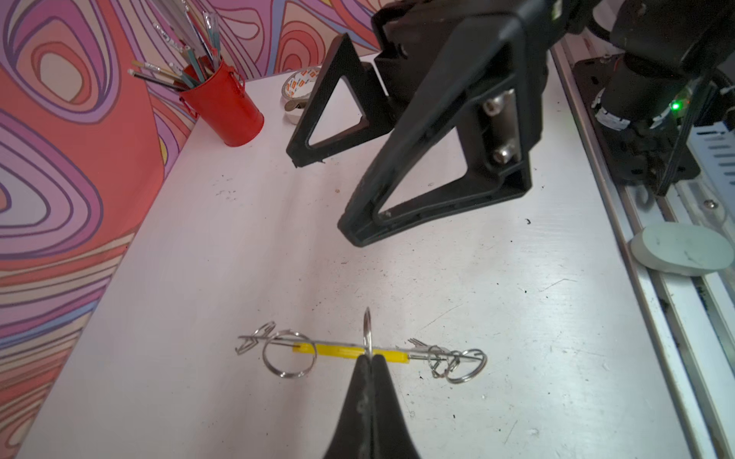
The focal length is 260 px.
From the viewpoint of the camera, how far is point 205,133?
0.555 m

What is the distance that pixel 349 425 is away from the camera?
0.063 meters

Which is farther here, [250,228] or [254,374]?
[250,228]

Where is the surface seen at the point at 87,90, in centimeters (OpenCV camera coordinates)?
(-48.2, -21.5, 43.7)

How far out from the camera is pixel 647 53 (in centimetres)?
23.3

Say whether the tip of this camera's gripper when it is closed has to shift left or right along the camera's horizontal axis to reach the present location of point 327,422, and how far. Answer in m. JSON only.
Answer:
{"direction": "left", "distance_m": 0.042}

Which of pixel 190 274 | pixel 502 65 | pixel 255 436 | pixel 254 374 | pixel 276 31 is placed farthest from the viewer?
pixel 276 31

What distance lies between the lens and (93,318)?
0.401 meters

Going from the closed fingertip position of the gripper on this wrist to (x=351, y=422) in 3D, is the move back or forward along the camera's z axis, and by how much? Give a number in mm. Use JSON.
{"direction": "back", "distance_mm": 30}

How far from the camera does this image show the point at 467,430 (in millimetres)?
225

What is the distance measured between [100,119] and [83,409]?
0.429 metres

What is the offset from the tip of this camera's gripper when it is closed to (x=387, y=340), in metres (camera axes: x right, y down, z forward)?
(0.019, 0.065, 0.180)

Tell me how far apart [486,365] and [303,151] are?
0.240 meters

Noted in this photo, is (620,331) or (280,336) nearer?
(620,331)

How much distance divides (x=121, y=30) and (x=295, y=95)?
335 millimetres

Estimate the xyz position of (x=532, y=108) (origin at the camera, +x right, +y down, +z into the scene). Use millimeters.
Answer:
(56, -38, 89)

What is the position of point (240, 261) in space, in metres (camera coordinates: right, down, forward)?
(-0.188, 0.049, 0.373)

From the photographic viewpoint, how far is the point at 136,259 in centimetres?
43.5

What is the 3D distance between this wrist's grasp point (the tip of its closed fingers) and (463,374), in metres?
0.193

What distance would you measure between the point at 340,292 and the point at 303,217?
0.416 feet

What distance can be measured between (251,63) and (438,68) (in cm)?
73.9

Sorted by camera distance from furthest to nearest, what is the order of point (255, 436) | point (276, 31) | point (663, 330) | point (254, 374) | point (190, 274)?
point (276, 31)
point (190, 274)
point (254, 374)
point (255, 436)
point (663, 330)

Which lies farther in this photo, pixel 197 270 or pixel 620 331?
pixel 197 270

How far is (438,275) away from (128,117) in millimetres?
626

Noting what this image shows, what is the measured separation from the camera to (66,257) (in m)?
0.407

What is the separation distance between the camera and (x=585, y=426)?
0.208 m

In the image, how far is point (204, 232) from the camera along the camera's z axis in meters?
0.420
